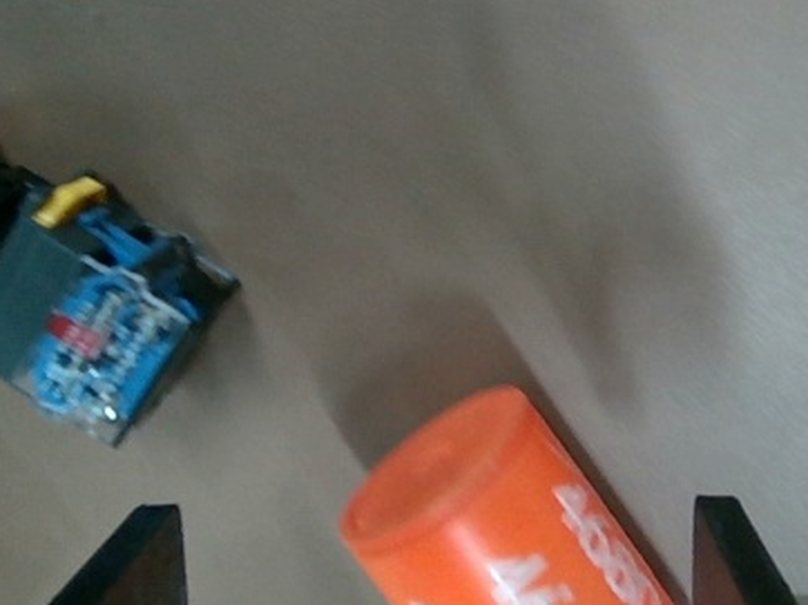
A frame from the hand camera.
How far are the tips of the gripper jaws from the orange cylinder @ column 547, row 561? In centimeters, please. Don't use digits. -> Two centimetres
